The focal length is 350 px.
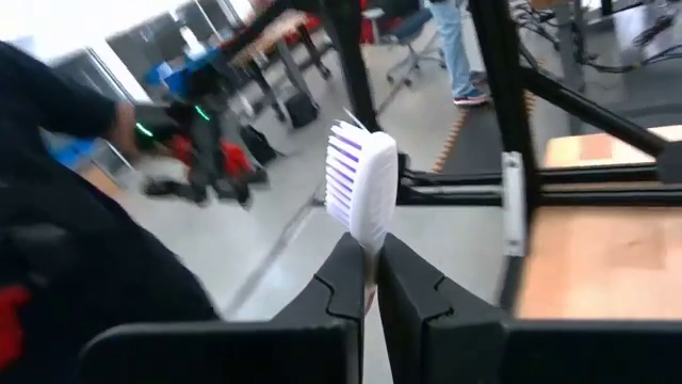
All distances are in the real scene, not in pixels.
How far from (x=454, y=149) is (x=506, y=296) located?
77.87 inches

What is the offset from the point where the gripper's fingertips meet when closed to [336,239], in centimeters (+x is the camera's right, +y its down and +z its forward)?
(-3.0, 28.5, 199.6)

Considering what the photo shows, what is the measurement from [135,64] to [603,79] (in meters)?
5.163

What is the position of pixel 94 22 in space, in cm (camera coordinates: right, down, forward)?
(-314.3, -213.2, 439.9)

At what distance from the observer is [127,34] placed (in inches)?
177.83

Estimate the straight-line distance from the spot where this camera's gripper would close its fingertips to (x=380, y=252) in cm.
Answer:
1.5

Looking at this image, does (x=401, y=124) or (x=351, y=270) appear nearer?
(x=351, y=270)

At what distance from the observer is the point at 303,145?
3.571 m

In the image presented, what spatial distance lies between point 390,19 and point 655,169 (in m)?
3.278

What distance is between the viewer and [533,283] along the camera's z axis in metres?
0.457

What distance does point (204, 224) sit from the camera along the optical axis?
312.7 centimetres

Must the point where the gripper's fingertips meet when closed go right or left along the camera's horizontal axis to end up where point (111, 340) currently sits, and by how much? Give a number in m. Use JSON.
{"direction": "left", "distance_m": 0.033}

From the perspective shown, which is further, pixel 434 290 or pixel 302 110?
pixel 302 110

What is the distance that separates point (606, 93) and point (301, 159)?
2.353m

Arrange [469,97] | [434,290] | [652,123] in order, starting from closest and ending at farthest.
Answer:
[434,290]
[652,123]
[469,97]

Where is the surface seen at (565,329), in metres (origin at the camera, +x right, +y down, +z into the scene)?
(0.023, 0.014, 0.036)

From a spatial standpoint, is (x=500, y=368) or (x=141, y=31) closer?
(x=500, y=368)

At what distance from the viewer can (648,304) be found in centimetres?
37.7

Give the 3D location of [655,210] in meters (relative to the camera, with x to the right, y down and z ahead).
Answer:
(0.422, 0.028, 0.457)

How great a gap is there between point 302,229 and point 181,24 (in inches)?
153.73

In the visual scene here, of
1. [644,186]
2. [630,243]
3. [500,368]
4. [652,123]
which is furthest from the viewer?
[652,123]

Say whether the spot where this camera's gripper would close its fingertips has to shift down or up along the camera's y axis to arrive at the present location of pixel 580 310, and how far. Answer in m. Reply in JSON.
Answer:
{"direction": "down", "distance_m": 0.125}

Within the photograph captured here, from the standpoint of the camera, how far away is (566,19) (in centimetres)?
140.3

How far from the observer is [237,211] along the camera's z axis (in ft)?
9.937

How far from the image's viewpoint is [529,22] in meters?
1.556

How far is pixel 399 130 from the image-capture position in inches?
113.37

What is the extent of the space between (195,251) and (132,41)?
3424 millimetres
